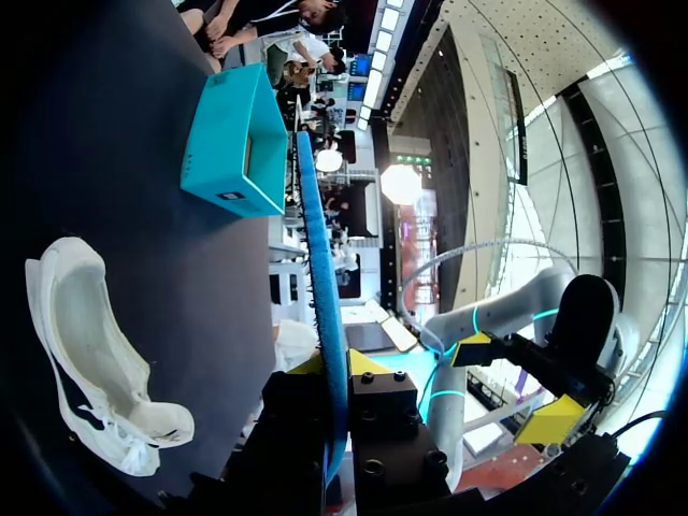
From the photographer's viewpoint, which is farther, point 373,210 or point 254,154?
point 373,210

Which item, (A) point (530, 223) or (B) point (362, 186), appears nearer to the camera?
(A) point (530, 223)

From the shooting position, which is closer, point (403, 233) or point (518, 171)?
point (518, 171)

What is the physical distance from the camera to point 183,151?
32.2cm

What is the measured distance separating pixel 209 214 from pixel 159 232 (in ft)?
0.603

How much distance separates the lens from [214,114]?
32.8 centimetres

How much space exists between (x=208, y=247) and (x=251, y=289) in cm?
31.9

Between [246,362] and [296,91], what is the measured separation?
2.849 meters

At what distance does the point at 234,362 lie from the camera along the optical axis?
0.557 metres

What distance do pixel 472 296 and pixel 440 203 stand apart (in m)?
2.874

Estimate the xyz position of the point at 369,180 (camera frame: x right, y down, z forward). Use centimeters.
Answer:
(84.1, -256.9, 667.2)

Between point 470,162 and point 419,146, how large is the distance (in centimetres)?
205.4

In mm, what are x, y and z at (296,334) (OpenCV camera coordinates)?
(-304, 476, 1440)

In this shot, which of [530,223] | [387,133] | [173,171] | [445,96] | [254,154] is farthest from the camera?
[387,133]

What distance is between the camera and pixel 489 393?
373.9 cm

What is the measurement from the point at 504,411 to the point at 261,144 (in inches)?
111.21

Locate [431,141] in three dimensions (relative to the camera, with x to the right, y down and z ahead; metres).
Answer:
(2.876, -3.915, 6.152)

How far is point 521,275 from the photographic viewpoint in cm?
396.6

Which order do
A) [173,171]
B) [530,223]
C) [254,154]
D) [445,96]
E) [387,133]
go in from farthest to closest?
[387,133], [445,96], [530,223], [254,154], [173,171]

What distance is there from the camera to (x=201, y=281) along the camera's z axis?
42.9cm

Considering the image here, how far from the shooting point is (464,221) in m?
5.276

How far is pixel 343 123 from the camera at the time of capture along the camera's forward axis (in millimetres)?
6733

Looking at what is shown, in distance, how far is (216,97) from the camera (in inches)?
12.86
